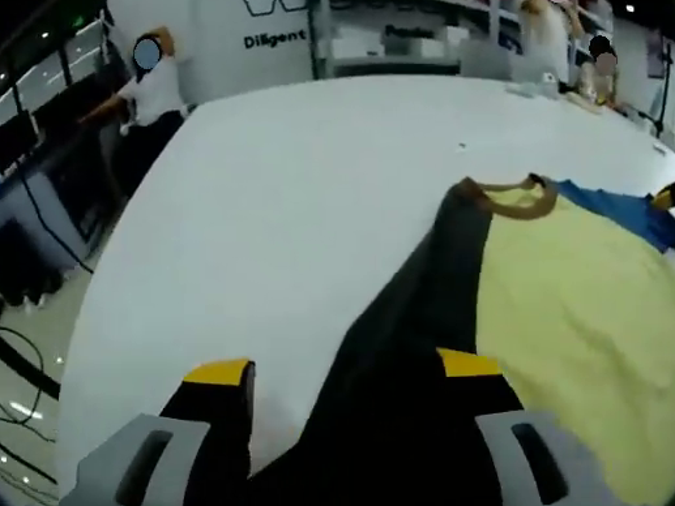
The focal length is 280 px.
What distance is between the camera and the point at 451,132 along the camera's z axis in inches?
15.44

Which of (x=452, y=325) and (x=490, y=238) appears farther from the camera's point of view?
(x=490, y=238)

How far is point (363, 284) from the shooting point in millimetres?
196

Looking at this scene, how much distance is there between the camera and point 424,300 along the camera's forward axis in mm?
160

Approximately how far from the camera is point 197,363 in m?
0.155

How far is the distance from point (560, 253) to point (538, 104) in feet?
2.450

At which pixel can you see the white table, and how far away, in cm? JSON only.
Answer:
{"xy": [304, 205], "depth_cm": 26.7}

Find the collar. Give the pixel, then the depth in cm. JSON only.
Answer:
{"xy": [507, 193], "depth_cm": 25.3}

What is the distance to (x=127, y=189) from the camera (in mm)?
1495

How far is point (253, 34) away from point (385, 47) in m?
1.230

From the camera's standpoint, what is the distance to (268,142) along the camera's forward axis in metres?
0.389

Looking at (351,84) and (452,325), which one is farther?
(351,84)

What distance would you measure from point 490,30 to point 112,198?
3.382 metres

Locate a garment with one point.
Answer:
[592, 309]

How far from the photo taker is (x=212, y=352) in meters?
0.161

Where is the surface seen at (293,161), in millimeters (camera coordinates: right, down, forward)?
(-57, -117, 337)

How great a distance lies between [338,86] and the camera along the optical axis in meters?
0.658

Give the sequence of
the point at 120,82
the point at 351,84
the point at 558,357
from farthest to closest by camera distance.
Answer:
1. the point at 120,82
2. the point at 351,84
3. the point at 558,357

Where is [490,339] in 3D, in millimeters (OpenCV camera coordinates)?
(95, 56, 150)

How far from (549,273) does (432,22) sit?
3.023 meters
